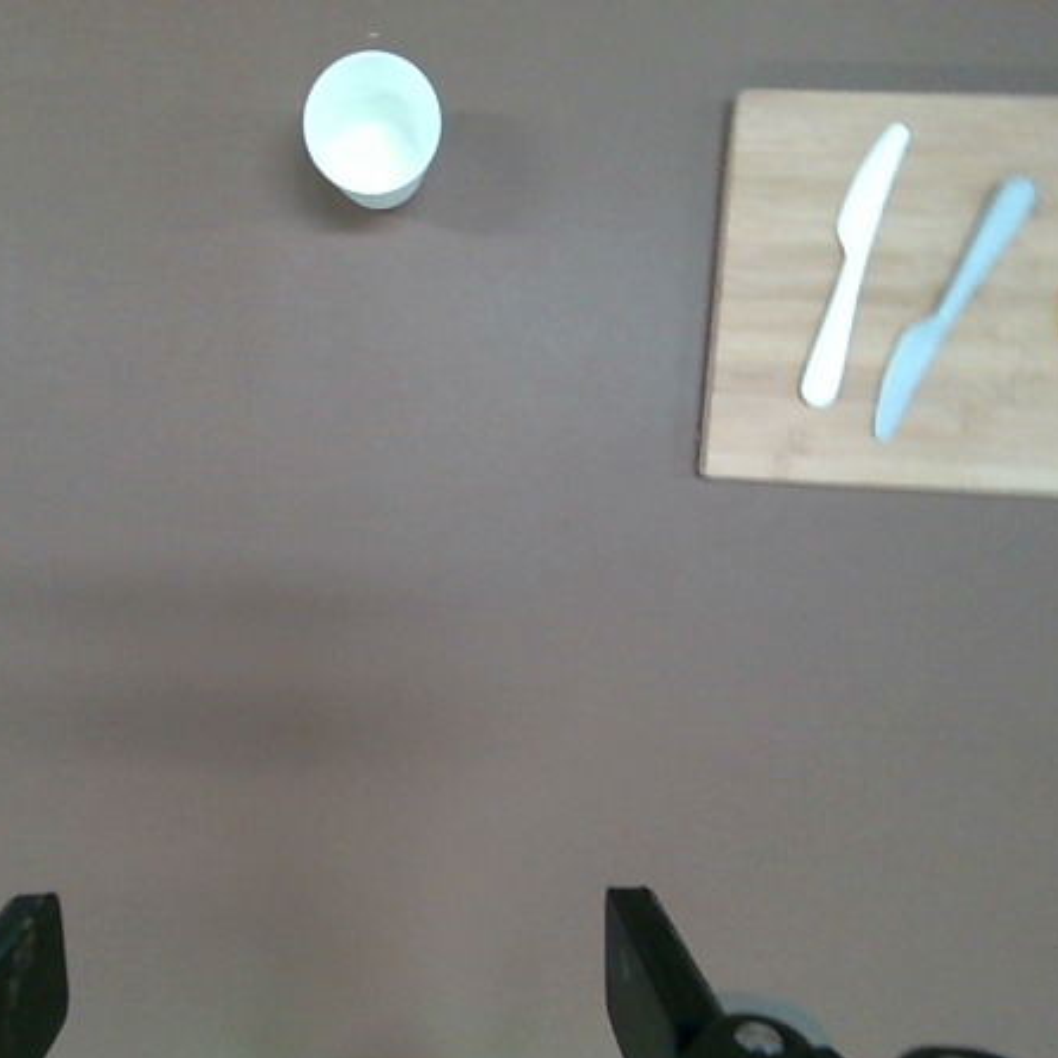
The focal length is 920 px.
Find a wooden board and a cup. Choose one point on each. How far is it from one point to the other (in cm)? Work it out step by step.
Wooden board: at (1014, 416), depth ≈ 58.9 cm
Cup: at (371, 107), depth ≈ 55.8 cm
Difference in the image plane ≈ 45.4 cm
Depth difference = 58.9 − 55.8 = 3.1 cm
Distance = √(difference in the image plane² + depth difference²) = √(45.4² + 3.1²) = 45.5 cm
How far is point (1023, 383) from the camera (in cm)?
58.5
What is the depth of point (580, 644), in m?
0.631
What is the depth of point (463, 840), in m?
0.657
